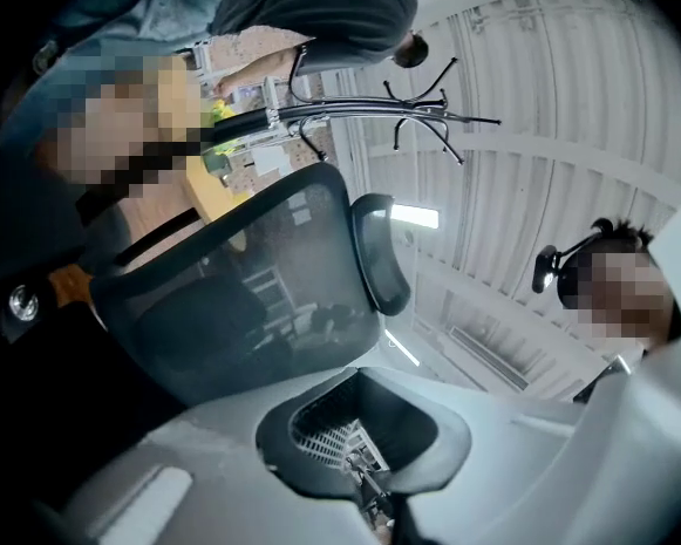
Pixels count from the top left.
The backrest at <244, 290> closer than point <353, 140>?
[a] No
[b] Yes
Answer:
b
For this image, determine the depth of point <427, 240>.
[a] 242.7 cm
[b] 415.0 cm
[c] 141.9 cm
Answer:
a
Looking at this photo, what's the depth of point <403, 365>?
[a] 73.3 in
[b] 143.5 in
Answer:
b
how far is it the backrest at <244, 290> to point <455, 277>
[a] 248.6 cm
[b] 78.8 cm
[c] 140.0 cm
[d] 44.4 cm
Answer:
a
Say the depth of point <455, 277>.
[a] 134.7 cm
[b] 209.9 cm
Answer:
b
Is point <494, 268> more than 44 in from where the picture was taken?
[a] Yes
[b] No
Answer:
a
